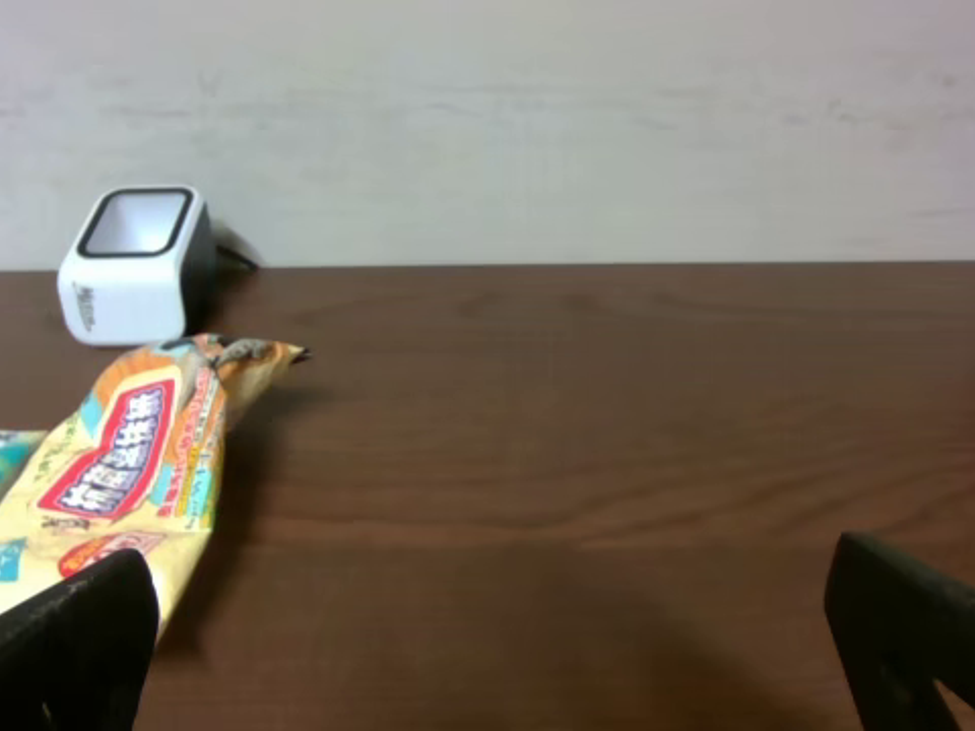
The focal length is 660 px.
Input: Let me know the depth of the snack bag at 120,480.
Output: 309 millimeters.
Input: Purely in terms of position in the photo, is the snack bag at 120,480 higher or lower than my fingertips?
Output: Higher.
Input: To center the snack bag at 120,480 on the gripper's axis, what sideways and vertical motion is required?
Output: Left by 170 millimeters, down by 108 millimeters.
